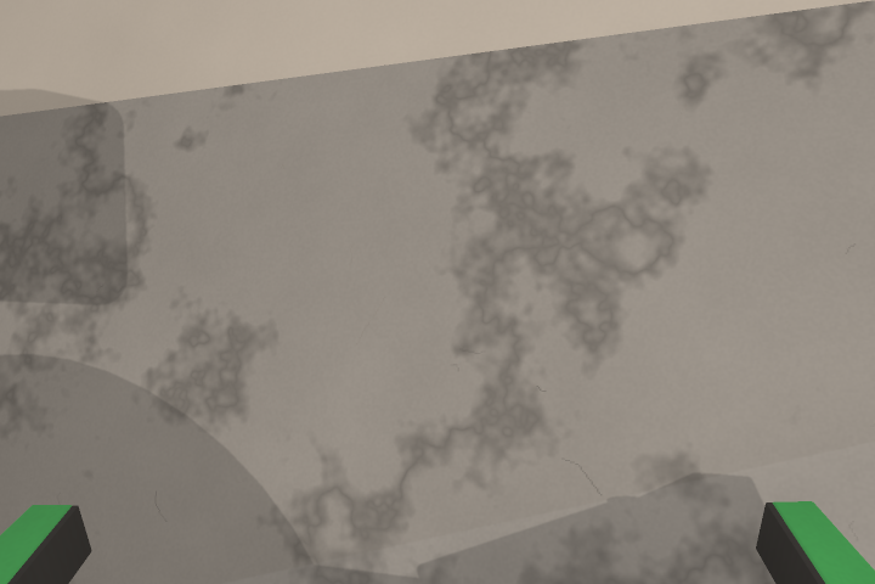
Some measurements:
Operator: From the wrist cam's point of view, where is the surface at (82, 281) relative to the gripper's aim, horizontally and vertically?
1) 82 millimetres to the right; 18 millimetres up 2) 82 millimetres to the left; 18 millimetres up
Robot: 2
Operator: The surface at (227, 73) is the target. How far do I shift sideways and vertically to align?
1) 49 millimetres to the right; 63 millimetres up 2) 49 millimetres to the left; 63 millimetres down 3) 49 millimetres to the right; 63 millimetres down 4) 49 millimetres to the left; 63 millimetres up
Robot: 4
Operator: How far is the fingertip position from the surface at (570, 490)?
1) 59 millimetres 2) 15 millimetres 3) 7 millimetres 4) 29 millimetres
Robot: 4
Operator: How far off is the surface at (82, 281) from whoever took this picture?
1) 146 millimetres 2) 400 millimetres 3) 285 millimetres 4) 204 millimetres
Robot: 1
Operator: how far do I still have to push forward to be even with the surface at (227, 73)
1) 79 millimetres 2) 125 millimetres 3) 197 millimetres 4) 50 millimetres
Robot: 1
